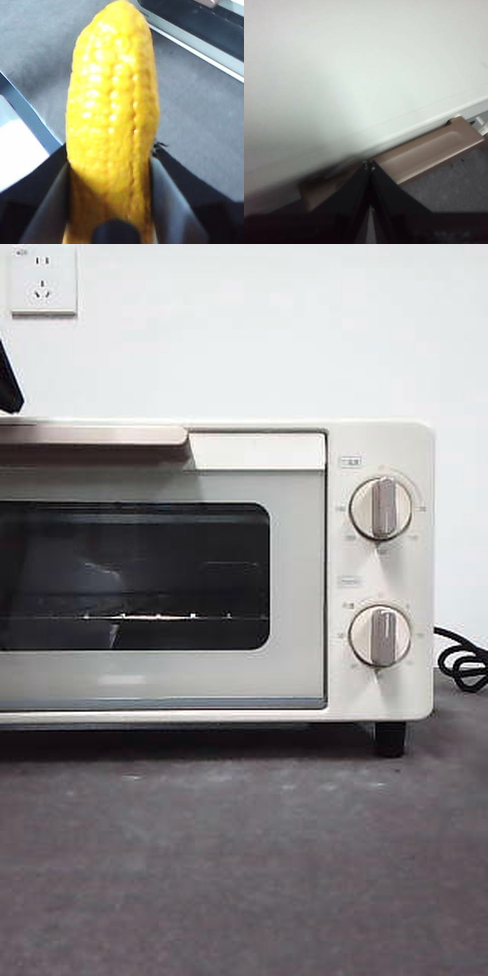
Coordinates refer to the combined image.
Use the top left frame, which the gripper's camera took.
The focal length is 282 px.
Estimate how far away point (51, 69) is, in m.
0.574
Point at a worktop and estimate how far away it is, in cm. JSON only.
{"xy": [207, 132], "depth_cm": 43.6}
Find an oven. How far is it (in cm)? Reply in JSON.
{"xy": [232, 25], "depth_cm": 35.6}
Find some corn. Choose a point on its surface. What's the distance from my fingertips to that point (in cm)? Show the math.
Where the fingertips would meet: at (111, 147), depth ≈ 13.4 cm
Corn: at (112, 125), depth ≈ 9.6 cm
Ahead = object depth − fingertip depth = 9.6 − 13.4 = -3.8 cm
Right of the fingertips ≈ 0.0 cm
Down from the fingertips ≈ -1.5 cm
Total distance = √(ahead² + right² + down²) = √((-3.8)² + 0.0² + (-1.5)²) = 4.1 cm
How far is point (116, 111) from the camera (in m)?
0.097
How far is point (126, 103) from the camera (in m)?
0.097
